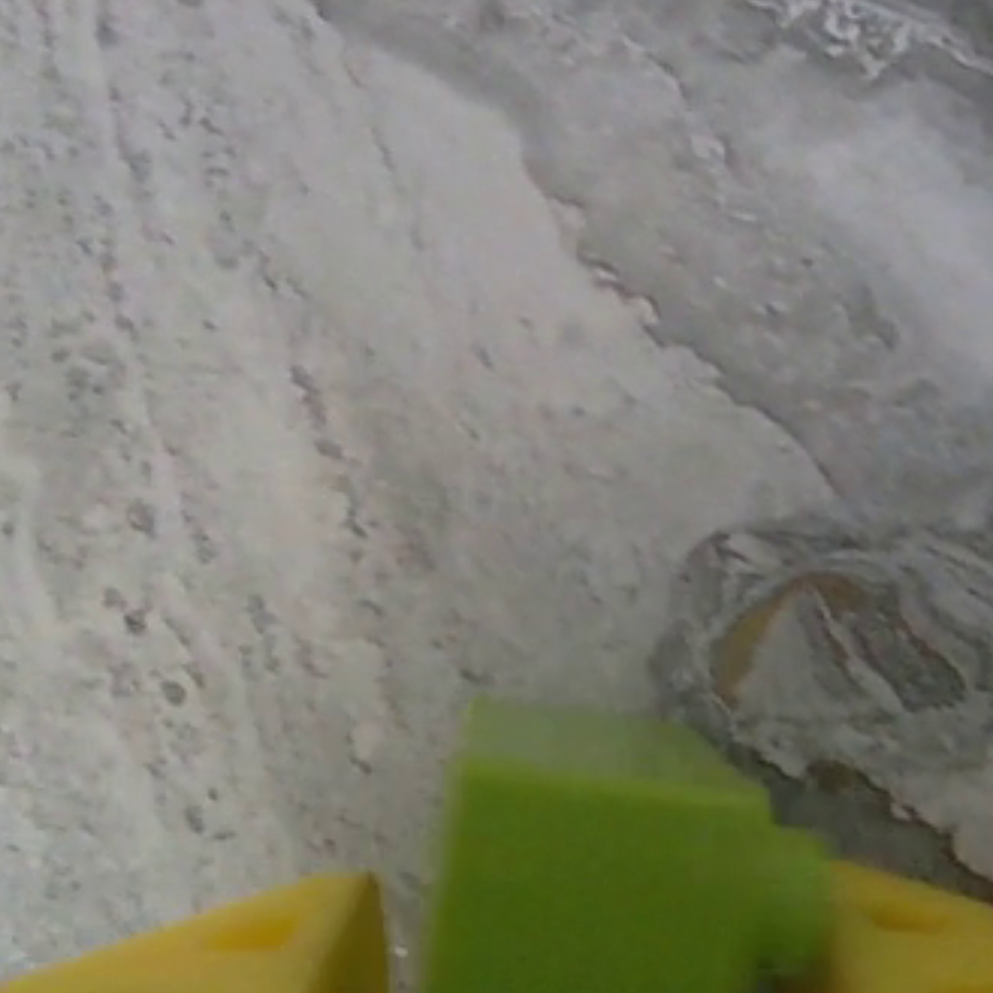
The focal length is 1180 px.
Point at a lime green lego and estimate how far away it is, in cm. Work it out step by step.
Location: (581, 958)
Endpoints: (423, 945), (768, 987)
Size in the image = √((768 - 423)² + (987 - 945)²) = 348 px
Real size ≈ 2.2 cm
Depth = focal length × real size / size in the image = 1180 × 2.2 / 348 = 7.5 cm
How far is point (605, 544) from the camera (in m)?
0.10
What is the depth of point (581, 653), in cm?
10.5
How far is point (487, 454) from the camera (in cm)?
10.9
